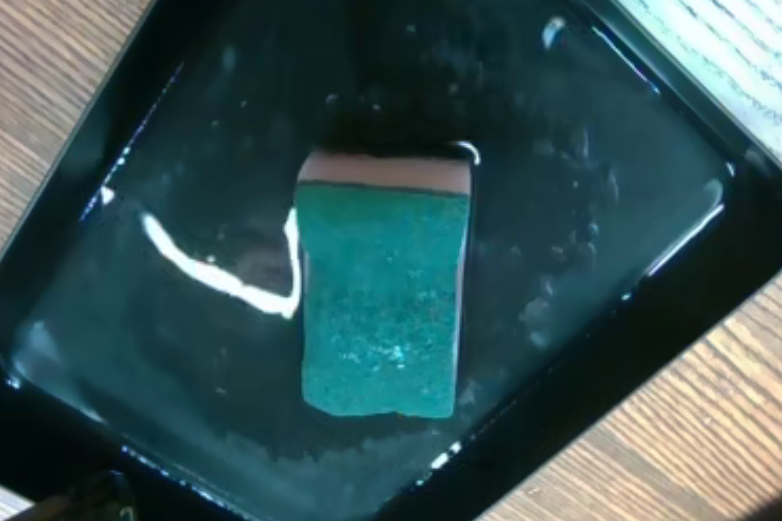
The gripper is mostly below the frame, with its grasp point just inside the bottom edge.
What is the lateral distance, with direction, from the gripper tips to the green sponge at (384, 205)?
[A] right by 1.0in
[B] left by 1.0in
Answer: [B]
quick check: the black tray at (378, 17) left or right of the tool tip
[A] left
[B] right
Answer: [A]
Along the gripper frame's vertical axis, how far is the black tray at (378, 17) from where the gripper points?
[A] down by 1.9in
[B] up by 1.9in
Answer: [B]
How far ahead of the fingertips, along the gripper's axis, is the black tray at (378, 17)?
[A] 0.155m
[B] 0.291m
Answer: [A]
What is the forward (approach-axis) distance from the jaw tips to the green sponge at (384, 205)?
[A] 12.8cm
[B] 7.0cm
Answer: [A]
